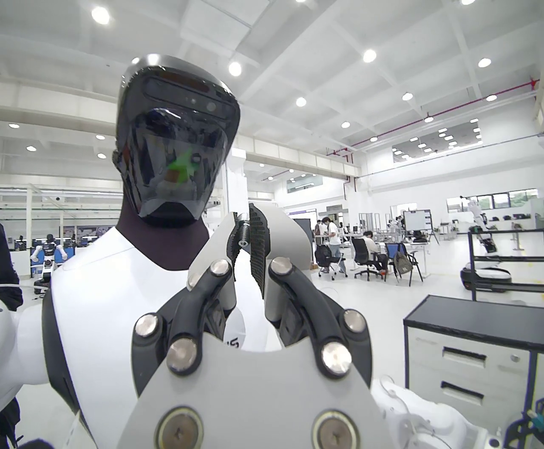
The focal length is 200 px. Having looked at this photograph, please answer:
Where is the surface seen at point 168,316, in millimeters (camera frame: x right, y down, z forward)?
(-35, 37, 76)

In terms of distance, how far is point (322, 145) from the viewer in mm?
6382

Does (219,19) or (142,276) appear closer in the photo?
(142,276)

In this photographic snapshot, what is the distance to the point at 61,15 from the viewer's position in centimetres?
235.8

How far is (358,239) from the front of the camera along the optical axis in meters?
4.342

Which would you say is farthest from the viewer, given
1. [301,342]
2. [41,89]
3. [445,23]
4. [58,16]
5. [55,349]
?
[41,89]

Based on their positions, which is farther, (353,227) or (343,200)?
(343,200)

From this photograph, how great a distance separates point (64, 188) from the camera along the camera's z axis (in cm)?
507.9

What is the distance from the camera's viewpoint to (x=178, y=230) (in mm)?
323

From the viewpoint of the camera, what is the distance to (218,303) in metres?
0.083

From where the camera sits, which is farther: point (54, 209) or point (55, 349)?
point (54, 209)

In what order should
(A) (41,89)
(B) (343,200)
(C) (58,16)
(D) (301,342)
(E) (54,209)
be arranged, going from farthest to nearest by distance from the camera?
(B) (343,200), (E) (54,209), (A) (41,89), (C) (58,16), (D) (301,342)

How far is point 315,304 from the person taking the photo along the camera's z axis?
2.81 inches

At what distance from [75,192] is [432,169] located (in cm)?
988.5

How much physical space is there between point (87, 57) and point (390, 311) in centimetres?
585.9

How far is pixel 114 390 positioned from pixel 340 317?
0.802 feet

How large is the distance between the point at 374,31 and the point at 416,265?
4089 mm

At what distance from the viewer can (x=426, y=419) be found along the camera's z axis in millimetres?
303

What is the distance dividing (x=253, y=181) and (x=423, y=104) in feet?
16.073

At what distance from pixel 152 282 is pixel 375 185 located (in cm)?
785.5

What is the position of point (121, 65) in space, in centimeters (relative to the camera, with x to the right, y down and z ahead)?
(-227.0, -246.7, 319.3)

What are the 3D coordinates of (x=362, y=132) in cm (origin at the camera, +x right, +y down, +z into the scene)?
(306.6, -256.0, 608.0)

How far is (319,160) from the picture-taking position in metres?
6.603
